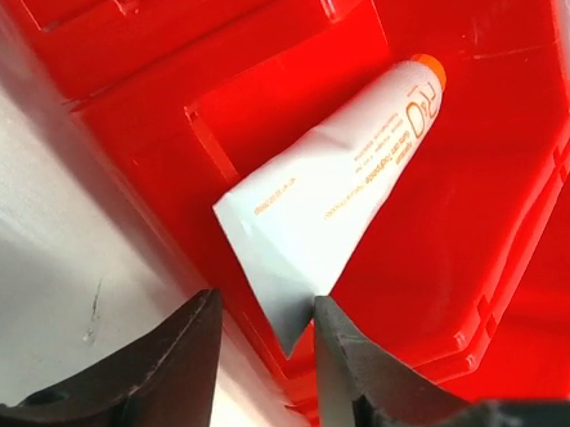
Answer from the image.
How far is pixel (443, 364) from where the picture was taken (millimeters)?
161 millimeters
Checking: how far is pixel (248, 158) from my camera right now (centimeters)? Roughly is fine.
20 centimeters
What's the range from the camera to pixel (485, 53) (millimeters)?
237 millimeters
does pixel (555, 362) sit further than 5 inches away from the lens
Yes
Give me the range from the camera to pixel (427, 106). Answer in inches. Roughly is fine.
9 inches
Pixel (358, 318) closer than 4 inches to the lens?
No
